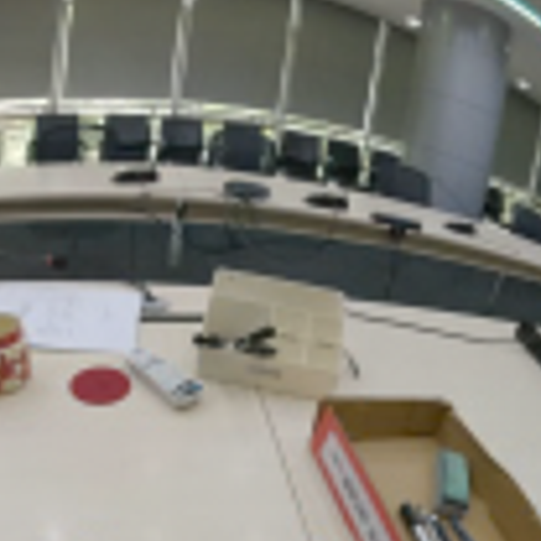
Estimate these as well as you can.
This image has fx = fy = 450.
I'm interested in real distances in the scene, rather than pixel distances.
Between the point at column 418, row 226 and the point at column 278, row 189, the distance is 0.76 m.
The Euclidean distance from the point at column 158, row 527 to the point at column 59, row 304 measures 0.53 m.
A string stretched from the point at column 13, row 231 to the point at column 33, row 195 would measure 0.42 m.
Along the camera's viewing axis, the point at column 278, row 189 is 2.46 m out.
From the lens, the point at column 501, row 205 is about 6.97 m away.
Seen from the camera, the point at column 59, row 304 lies at a depth of 0.79 m.
The depth of the point at column 13, row 231 is 2.02 m.
